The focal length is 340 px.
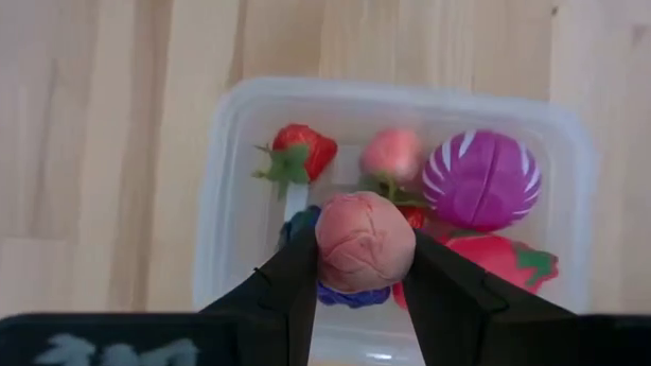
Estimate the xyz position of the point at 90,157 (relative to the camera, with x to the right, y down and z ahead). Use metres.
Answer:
(-0.144, -0.016, 0.209)

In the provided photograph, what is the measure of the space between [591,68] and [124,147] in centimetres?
28.8

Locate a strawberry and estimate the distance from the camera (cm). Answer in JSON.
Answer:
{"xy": [299, 150], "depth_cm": 17.2}

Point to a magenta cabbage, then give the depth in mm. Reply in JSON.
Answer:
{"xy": [481, 179], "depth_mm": 159}

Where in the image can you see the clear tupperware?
(408, 92)

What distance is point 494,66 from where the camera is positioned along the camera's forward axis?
0.207m

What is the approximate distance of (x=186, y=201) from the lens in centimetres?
20.6

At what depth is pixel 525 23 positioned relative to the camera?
20.8 centimetres

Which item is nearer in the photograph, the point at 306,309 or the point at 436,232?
the point at 306,309

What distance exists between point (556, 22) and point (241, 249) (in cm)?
23.5

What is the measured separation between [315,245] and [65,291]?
0.653ft

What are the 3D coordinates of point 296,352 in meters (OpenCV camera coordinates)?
(-0.006, 0.034, 0.069)

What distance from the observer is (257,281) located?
6.9cm

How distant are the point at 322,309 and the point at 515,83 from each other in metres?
0.178

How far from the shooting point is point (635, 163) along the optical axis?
203 millimetres

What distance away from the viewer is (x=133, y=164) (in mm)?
208

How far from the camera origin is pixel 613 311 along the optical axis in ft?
0.654

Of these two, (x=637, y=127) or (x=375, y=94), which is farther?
(x=637, y=127)

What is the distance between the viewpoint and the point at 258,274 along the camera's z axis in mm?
73

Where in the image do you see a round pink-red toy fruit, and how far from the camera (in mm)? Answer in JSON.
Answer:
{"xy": [365, 242], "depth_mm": 85}
